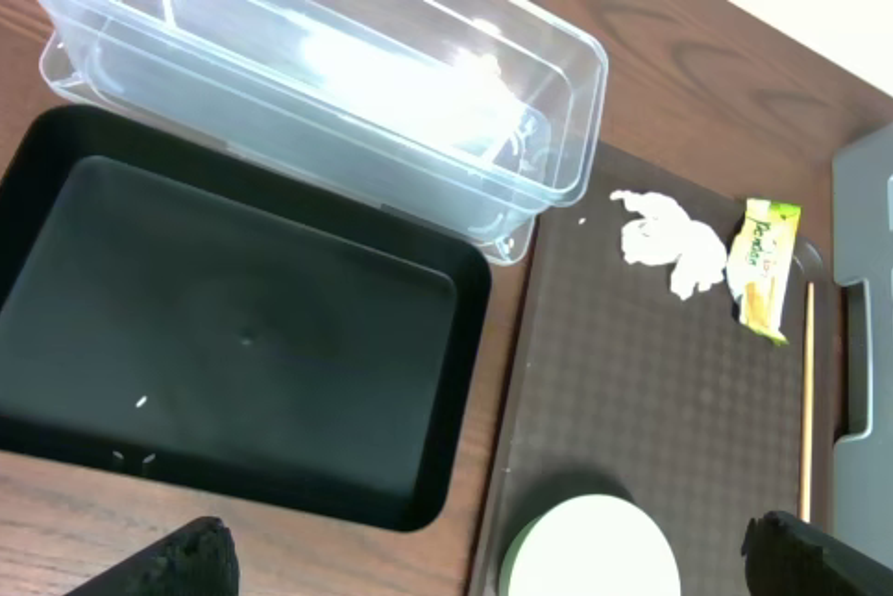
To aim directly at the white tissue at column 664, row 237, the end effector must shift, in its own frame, down.
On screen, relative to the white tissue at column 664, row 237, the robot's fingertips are lower.
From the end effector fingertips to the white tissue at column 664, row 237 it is 17 inches.
